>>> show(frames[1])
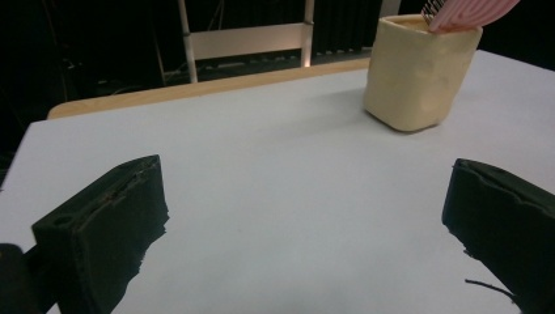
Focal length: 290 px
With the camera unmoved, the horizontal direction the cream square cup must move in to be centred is left.
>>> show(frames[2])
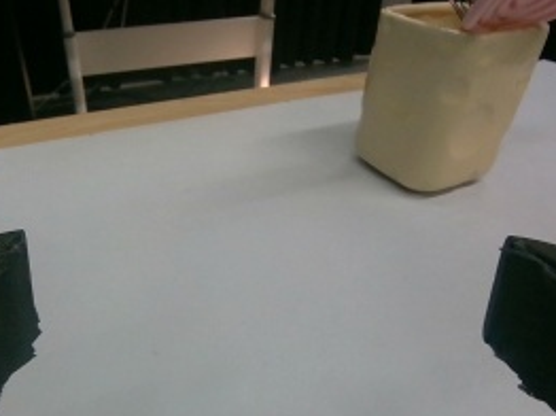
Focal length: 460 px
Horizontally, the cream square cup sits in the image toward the right.
